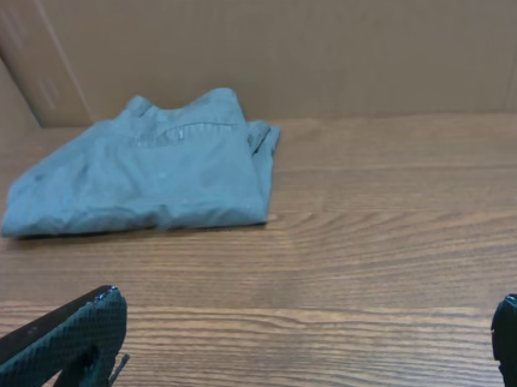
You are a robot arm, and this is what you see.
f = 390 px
Prompt: Moving forward 6 inches along where it's aimed, does the hand stay short of the fabric at (165, 170)? (yes/no)
Response: Yes.

Prompt: The gripper needs to line up with the fabric at (165, 170); what side-to-side move does that take, in inches?
Response: 6.5 inches left.

